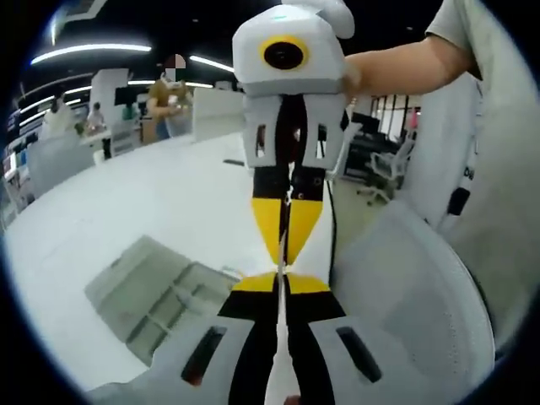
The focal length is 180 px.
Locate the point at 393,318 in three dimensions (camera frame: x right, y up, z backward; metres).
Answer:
(0.142, -0.149, -0.147)

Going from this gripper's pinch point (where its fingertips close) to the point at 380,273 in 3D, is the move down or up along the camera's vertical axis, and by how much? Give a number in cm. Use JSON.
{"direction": "down", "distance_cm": 5.4}

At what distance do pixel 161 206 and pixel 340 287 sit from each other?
1.460 feet

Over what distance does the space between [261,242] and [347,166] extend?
3.056 meters

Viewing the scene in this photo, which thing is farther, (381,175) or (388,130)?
(388,130)

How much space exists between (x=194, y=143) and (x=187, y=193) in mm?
749

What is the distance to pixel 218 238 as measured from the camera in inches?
13.14

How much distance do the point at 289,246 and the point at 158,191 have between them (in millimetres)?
511

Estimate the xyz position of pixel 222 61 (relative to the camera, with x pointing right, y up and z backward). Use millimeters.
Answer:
(-1448, 3529, -3503)

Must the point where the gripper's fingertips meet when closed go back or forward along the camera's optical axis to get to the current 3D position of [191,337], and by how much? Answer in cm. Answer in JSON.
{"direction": "back", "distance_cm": 8.1}

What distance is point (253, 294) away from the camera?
0.081 meters

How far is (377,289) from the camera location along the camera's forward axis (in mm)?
187

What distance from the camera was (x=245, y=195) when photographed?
50.5 centimetres

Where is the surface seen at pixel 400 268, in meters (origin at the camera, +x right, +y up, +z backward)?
(0.155, -0.091, -0.174)

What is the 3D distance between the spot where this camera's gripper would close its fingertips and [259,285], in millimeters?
34

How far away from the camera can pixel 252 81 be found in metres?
0.104

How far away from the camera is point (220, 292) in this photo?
228 mm

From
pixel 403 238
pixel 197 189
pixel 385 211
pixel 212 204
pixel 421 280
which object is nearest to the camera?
pixel 421 280

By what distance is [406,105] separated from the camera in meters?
3.046

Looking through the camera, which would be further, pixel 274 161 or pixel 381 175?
pixel 381 175

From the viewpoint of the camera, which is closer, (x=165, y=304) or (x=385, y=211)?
(x=165, y=304)

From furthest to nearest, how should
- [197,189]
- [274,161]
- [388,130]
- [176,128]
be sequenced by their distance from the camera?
[388,130] → [176,128] → [197,189] → [274,161]

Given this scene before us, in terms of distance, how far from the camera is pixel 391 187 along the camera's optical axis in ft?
9.029

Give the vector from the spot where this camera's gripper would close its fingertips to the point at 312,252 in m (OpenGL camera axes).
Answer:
(0.070, -0.058, -0.209)

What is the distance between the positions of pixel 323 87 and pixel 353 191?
2914mm

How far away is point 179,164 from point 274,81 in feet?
2.348

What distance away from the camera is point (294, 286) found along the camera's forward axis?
92 millimetres
